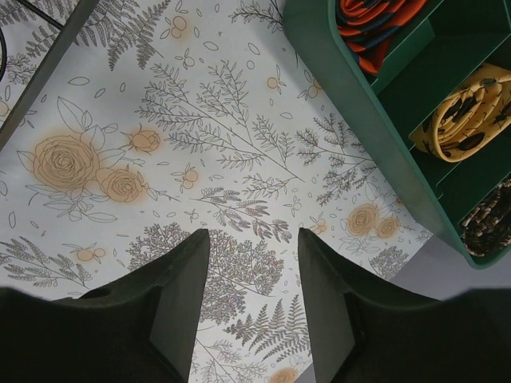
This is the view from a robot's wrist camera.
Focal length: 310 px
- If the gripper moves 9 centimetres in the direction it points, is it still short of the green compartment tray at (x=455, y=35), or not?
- yes
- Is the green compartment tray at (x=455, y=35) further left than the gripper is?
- no
